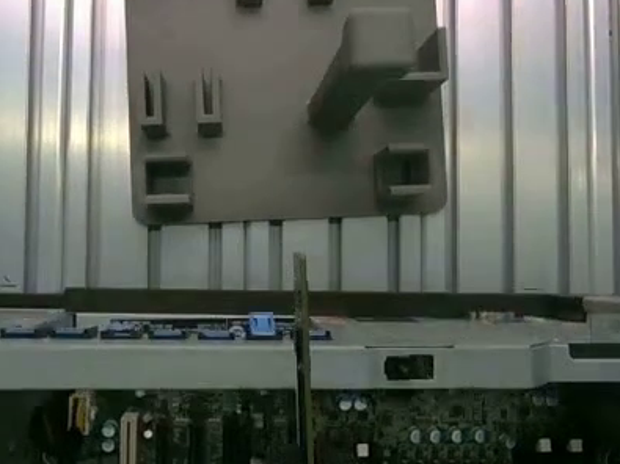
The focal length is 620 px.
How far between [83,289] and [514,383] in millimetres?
259

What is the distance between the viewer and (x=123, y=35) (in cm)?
40.6

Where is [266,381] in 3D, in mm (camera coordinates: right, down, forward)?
(-17, 58, 237)

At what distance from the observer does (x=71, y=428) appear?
34.1cm

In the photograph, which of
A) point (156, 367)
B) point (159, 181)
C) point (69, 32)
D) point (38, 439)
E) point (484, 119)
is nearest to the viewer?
point (156, 367)

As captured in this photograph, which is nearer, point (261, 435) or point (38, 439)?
point (38, 439)

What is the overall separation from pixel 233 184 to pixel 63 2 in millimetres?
166

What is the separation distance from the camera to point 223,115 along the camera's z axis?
40.4cm

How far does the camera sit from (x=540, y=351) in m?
0.259

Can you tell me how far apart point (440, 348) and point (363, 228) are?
0.586ft

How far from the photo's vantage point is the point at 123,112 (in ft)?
1.321

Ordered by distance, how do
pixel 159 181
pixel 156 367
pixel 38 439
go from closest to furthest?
1. pixel 156 367
2. pixel 38 439
3. pixel 159 181

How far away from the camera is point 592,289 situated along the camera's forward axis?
1.422 feet

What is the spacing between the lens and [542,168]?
43.5 centimetres

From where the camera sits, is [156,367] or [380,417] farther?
[380,417]

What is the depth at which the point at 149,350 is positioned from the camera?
0.233 meters

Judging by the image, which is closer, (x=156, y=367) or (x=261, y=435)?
(x=156, y=367)

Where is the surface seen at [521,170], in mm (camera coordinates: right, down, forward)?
(144, -42, 433)

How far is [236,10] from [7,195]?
19.2cm

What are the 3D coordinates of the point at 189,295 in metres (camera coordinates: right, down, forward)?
(-0.076, 0.040, 0.386)

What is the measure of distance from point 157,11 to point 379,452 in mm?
317

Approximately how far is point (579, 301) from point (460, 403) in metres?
0.096

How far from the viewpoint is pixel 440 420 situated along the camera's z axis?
1.303ft
